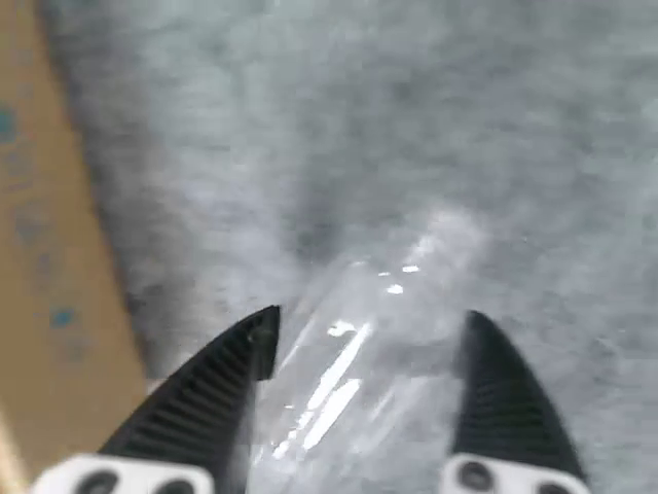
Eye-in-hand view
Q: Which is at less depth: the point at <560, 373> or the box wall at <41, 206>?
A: The box wall at <41, 206>.
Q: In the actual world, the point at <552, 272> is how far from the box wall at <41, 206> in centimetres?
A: ~13.7 cm.
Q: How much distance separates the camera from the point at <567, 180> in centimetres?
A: ~12.6 cm.
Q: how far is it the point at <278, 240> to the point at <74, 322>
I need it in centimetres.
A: ~5.7 cm.
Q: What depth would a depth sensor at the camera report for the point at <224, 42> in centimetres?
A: ~11.8 cm.
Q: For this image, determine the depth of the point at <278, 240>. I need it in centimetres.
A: ~13.6 cm.
